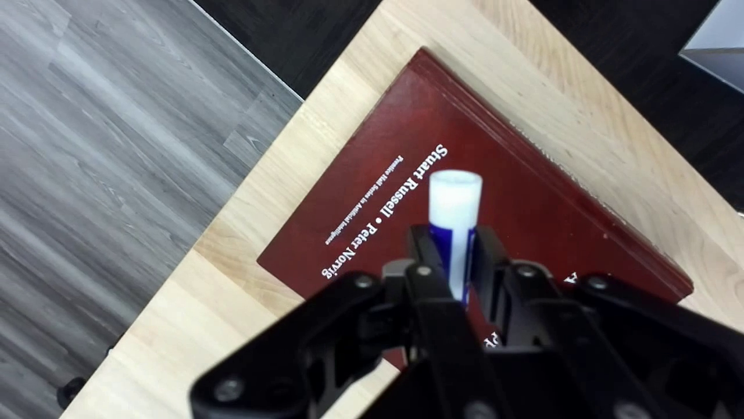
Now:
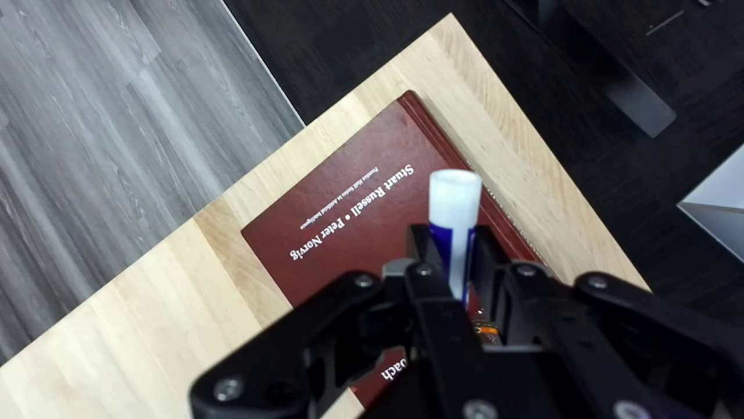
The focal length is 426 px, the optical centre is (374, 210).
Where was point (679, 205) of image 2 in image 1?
[681, 53]
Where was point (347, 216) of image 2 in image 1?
[378, 219]
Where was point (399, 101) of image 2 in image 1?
[410, 67]
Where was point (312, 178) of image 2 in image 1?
[324, 185]
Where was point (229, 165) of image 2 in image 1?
[194, 128]
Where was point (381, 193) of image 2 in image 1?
[413, 185]
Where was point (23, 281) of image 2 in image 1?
[30, 296]
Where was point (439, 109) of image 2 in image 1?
[456, 57]
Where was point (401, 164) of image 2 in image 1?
[431, 145]
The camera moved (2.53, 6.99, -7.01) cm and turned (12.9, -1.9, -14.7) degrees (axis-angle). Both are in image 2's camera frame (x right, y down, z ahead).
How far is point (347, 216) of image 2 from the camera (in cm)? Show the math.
Match in image 1: (378, 219)
Lens distortion: small
Without the rotation = (378, 219) rotated by (-12.9, 1.9, 14.7) degrees = (377, 319)
Shift in y = 319 - 216 = 103 px
Pixels from centre = 319 - 210 = 109 px
Depth = (focal length · move down - pixels from centre · move ahead) / shift = (426 · 6.99 - 109 · (-7.01)) / 103 = (2977.74 - (-764.09)) / 103 = 3741.83 / 103 = 36.3 cm
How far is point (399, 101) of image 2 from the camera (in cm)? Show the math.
Match in image 1: (410, 67)
Lens distortion: small
Without the rotation = (410, 67) rotated by (-12.9, 1.9, 14.7) degrees = (444, 181)
Shift in y = 181 - 101 = 80 px
Pixels from centre = 181 - 210 = -29 px
Depth = (focal length · move down - pixels from centre · move ahead) / shift = (426 · 6.99 - (-29) · (-7.01)) / 80 = (2977.74 - 203.29) / 80 = 2774.45 / 80 = 34.7 cm
